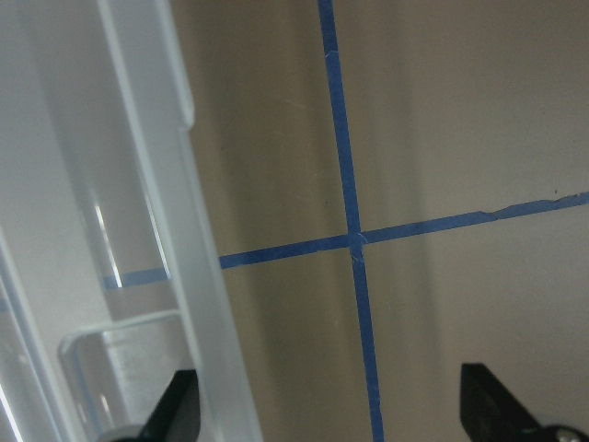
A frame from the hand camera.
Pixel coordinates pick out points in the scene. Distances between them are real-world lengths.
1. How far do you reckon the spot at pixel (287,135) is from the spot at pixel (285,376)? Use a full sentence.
The real-world distance between the spot at pixel (287,135) and the spot at pixel (285,376) is approximately 19.0 cm.
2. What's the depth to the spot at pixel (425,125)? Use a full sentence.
The scene depth at the spot at pixel (425,125) is 31.5 cm.
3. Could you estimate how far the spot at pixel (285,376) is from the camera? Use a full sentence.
From the lens, the spot at pixel (285,376) is about 34.6 cm away.
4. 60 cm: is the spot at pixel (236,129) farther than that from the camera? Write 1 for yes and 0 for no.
0
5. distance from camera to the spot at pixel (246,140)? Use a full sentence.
In camera coordinates, the spot at pixel (246,140) has a depth of 30.3 cm.
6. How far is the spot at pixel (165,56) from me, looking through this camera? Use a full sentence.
Relative to the camera, the spot at pixel (165,56) sits at a depth of 28.6 cm.
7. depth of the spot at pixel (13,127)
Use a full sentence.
Along the camera's viewing axis, the spot at pixel (13,127) is 28.4 cm out.
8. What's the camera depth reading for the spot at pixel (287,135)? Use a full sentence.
Relative to the camera, the spot at pixel (287,135) sits at a depth of 30.6 cm.
